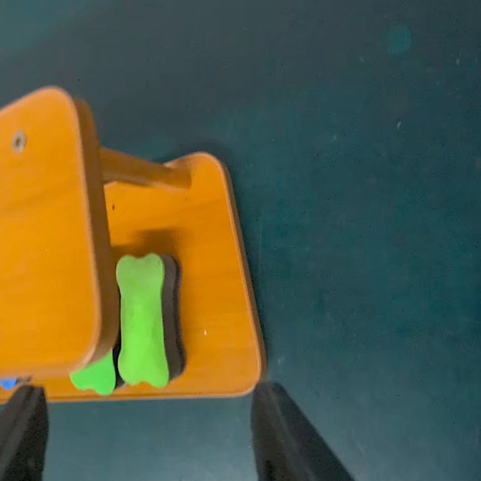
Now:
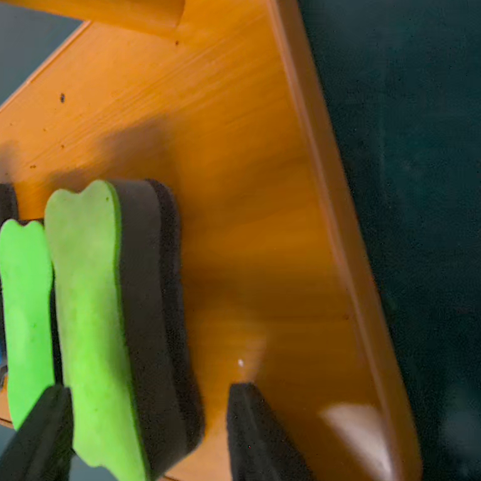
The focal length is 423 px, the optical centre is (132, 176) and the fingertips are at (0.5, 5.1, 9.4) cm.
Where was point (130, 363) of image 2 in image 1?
[164, 334]
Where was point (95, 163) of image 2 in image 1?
[133, 243]
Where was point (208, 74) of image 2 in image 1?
[193, 219]
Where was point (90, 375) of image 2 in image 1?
[138, 339]
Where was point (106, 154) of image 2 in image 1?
[140, 240]
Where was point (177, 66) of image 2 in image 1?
[177, 212]
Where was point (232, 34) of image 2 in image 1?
[206, 206]
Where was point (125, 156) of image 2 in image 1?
[151, 243]
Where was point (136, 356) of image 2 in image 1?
[166, 331]
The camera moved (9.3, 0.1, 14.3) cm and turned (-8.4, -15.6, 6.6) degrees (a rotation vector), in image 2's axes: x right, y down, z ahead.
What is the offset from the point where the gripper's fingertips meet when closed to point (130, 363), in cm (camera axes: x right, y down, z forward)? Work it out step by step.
Match in image 1: (164, 334)
Lens distortion: small
Corrected for the turn = (164, 334) rotated by (8.4, 15.6, -6.6) degrees = (296, 263)
Shift in x = 296 − 130 = 166 px
Pixels from centre = 296 − 132 = 164 px
Depth = (focal length × move right − pixels from centre × move ahead) / shift = (423 × 9.3 − 164 × 14.3) / 166 = (3933.9 − 2345.2) / 166 = 1588.7 / 166 = 9.6 cm
Right of the camera ≈ 0.0 cm
Down from the camera ≈ 3.9 cm
From the fingertips = (right, down, depth) − fingertips = (0.0, 3.9, 9.6) − (0.5, 5.1, 9.4) = (-0.5, -1.2, 0.2) cm
Between the fingers? maybe
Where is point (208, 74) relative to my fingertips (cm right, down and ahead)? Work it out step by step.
Match in image 1: (193, 219)
Lens distortion: small
Corrected for the turn = (193, 219) rotated by (8.4, 15.6, -6.6) degrees = (320, 143)
Shift in x = 320 − 208 = 112 px
Pixels from centre = 320 − 132 = 188 px
Depth = (focal length × move right − pixels from centre × move ahead) / shift = (423 × 9.3 − 188 × 14.3) / 112 = (3933.9 − 2688.4) / 112 = 1245.5 / 112 = 11.1 cm
Right of the camera ≈ 2.0 cm
Down from the camera ≈ -2.5 cm
From the fingertips = (right, down, depth) − fingertips = (2.0, -2.5, 11.1) − (0.5, 5.1, 9.4) = (1.5, -7.6, 1.7) cm
Between the fingers? no
